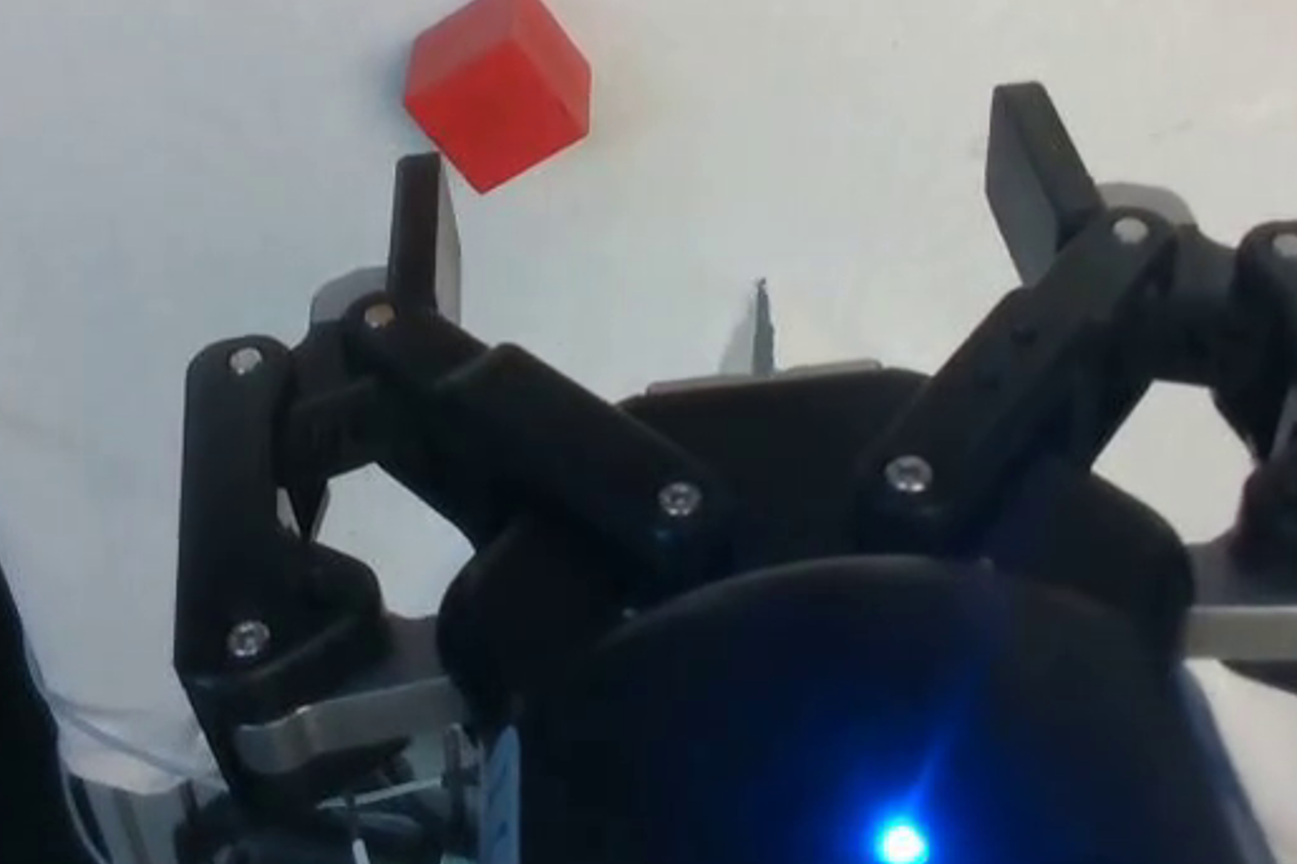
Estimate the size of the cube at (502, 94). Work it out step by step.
Physical span ~ 6.7 cm
Opposite edges: (450, 13), (544, 159)
Span in the image = sqrt((544 - 450)**2 + (159 - 13)**2) = 174 px
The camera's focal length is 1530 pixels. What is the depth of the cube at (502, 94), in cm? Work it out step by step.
Distance = focal length * physical span / span in the image = 1530 * 6.7 / 174 = 58.9 cm
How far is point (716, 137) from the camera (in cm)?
61.1
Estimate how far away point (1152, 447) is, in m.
0.71
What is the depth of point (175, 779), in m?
0.89
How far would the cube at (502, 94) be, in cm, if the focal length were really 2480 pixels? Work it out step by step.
Distance = focal length * physical span / span in the image = 2480 * 6.7 / 174 = 95.5 cm
